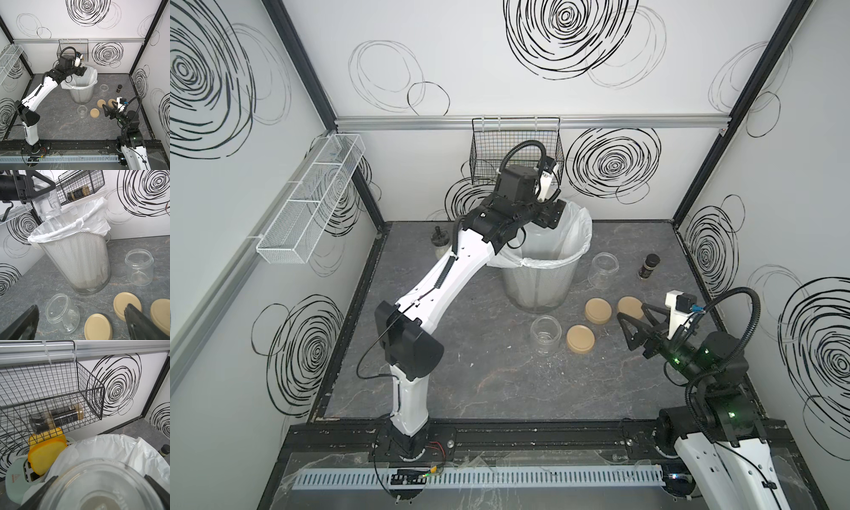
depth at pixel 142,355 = 39 centimeters
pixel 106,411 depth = 52 centimeters
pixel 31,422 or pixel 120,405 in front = Pixel 31,422
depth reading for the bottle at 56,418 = 21 centimeters
